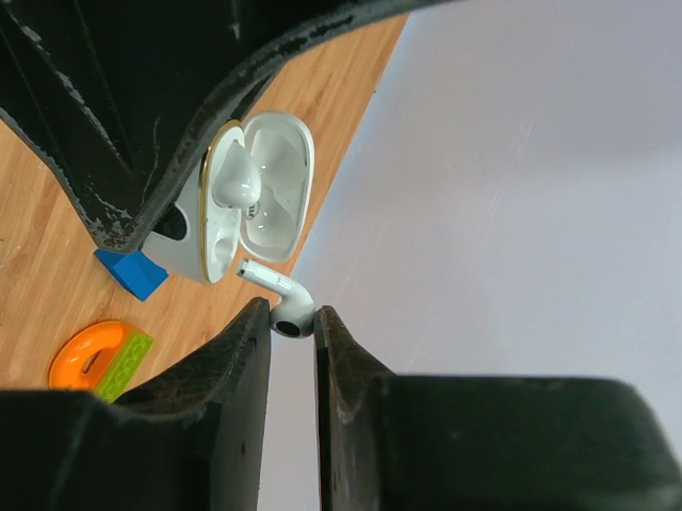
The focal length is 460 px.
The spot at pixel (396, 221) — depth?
Maybe 71.8 centimetres.
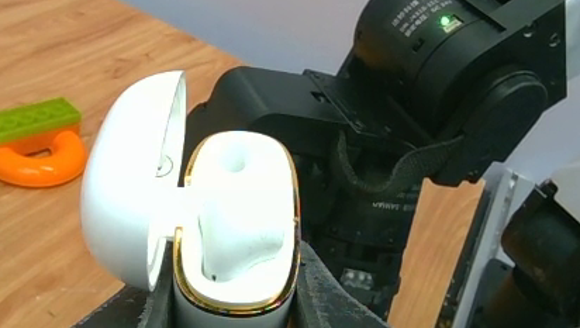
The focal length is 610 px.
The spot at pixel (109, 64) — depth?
Maybe 70.4 centimetres.
